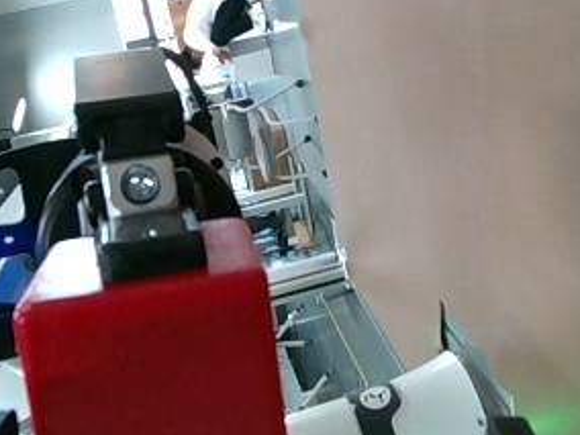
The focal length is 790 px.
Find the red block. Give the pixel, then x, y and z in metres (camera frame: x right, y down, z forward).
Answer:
(154, 372), at (-0.029, 0.033, 0.173)

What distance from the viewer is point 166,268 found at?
0.585 feet

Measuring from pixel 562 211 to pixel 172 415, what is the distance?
1.579 feet

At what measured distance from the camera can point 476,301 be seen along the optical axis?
2.791 ft

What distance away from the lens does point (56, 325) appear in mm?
173

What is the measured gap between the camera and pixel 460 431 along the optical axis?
0.89m

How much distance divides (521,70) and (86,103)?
465mm

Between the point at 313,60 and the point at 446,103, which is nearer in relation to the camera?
the point at 446,103

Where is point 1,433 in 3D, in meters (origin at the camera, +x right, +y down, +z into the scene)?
(-0.052, 0.038, 0.146)

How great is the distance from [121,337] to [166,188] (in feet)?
0.13

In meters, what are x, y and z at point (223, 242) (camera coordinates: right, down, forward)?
(-0.016, 0.006, 0.192)

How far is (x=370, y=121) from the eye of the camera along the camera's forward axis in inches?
42.37

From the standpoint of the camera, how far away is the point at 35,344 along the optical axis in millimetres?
173

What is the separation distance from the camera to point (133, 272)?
0.18m

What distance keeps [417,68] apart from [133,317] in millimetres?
705

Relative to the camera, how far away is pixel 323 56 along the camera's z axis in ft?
4.13

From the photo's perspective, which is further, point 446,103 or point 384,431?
point 384,431

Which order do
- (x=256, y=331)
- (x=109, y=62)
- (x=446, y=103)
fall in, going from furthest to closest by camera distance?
(x=446, y=103)
(x=109, y=62)
(x=256, y=331)
